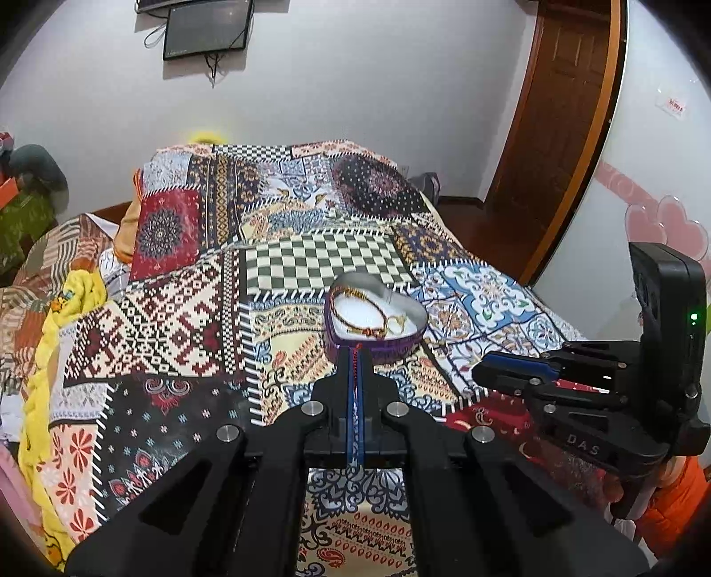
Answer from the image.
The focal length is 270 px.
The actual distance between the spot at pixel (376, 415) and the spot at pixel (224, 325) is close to 22 cm.
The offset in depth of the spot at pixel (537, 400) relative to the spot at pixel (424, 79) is -114 cm.
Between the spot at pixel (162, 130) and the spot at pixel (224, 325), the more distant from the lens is the spot at pixel (162, 130).
